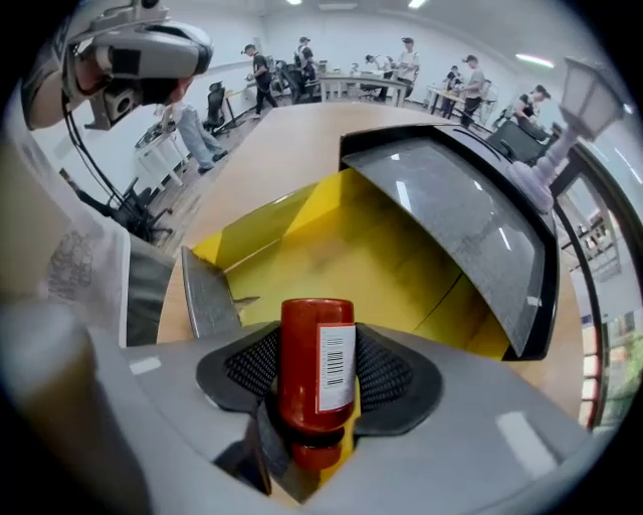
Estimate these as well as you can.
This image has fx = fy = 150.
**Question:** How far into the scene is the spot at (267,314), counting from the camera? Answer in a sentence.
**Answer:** The camera is 13cm from the spot at (267,314).

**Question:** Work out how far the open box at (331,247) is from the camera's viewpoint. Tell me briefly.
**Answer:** 15cm from the camera.

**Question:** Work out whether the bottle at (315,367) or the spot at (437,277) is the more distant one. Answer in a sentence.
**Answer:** The spot at (437,277) is further away.

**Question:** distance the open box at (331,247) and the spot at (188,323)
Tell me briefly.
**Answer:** 17cm or so.

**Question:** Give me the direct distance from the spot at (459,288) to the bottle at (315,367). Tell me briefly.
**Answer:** Straight line: 15cm.

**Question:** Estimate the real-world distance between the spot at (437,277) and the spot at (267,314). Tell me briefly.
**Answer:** Just about 16cm.

